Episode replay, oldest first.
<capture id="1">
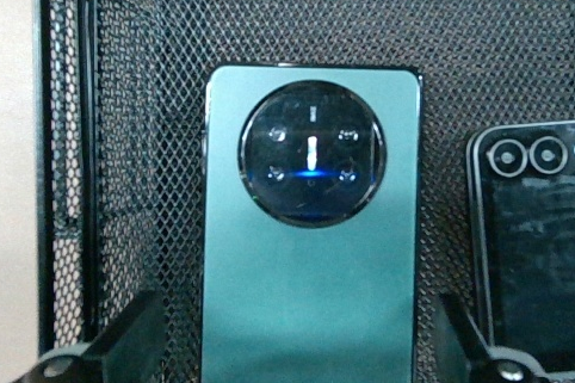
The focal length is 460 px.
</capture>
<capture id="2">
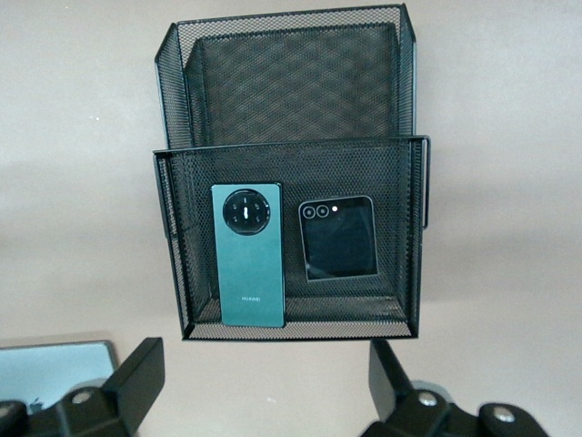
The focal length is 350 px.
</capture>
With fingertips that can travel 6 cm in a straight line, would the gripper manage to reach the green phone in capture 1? yes
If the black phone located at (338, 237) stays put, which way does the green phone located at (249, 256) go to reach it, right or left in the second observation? right
